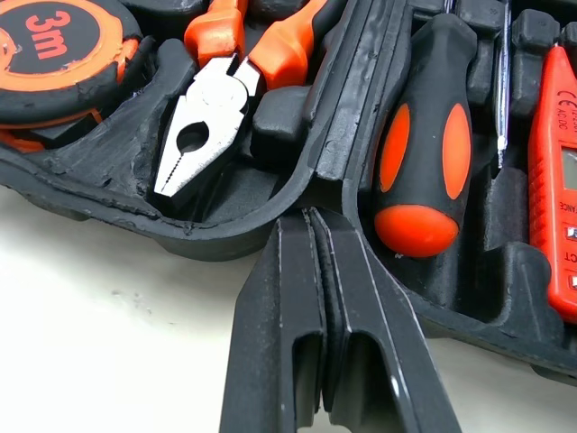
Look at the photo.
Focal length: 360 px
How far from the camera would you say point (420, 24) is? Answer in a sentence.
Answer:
It's about 13.7 centimeters away.
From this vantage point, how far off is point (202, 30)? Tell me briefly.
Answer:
11.9 centimeters or so.
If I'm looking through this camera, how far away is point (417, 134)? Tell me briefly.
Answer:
Around 10.2 centimeters.
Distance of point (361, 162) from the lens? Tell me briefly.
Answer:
Depth: 9.9 centimeters.
